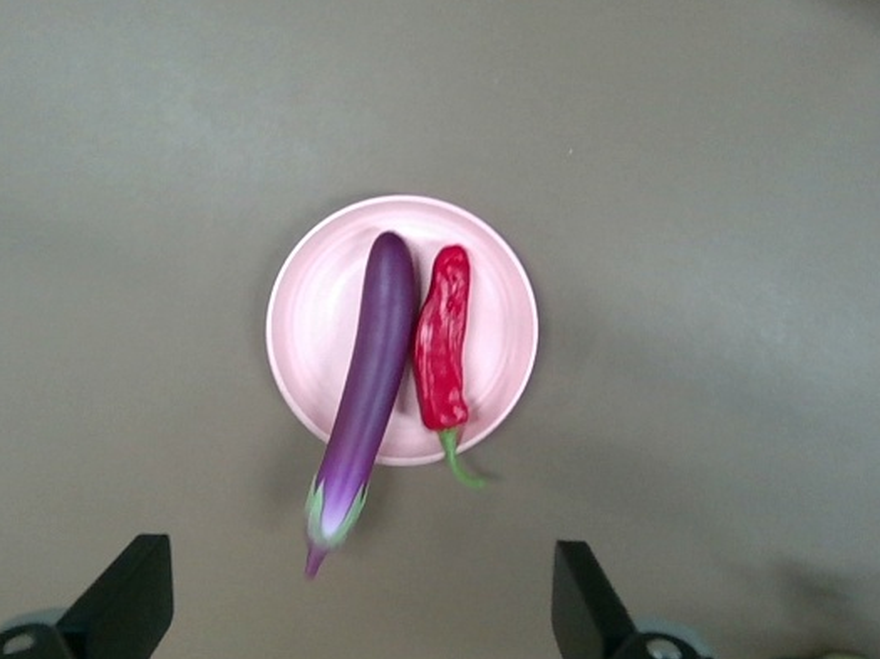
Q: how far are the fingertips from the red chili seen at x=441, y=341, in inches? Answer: Approximately 12.1 in.
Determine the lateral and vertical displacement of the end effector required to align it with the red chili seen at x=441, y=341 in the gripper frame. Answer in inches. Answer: The gripper should go 1.4 in right and 1.2 in up.
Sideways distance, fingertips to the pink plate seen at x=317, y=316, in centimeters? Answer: 5.6 cm left, more or less.
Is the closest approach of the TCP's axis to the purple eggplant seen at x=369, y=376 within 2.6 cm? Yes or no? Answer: Yes
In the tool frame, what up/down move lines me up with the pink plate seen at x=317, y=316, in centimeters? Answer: It's 4.5 cm up.
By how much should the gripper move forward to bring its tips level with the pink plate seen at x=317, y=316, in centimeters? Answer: The pink plate seen at x=317, y=316 is 33.7 cm ahead.
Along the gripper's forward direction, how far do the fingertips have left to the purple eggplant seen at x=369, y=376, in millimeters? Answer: I'd say 291 mm.
